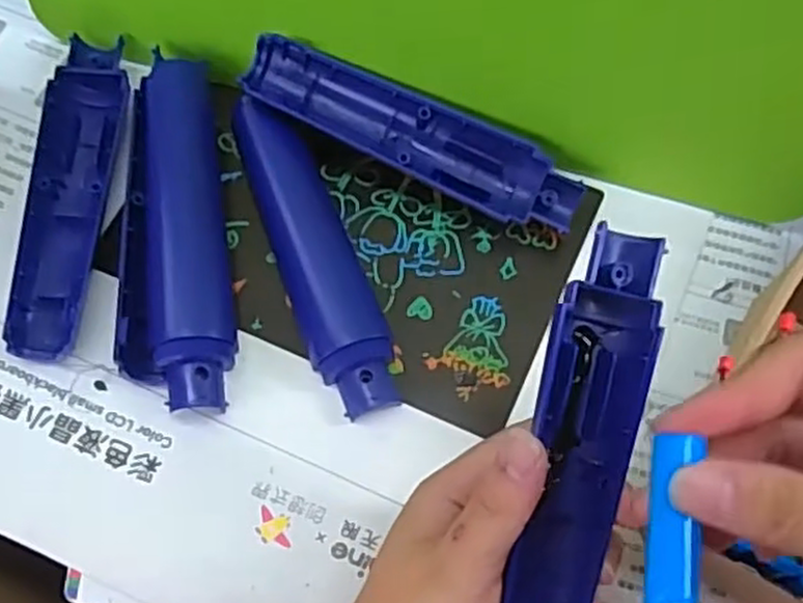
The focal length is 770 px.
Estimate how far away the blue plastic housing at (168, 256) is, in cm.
36.0
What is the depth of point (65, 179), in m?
0.366
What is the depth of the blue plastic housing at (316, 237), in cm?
36.4
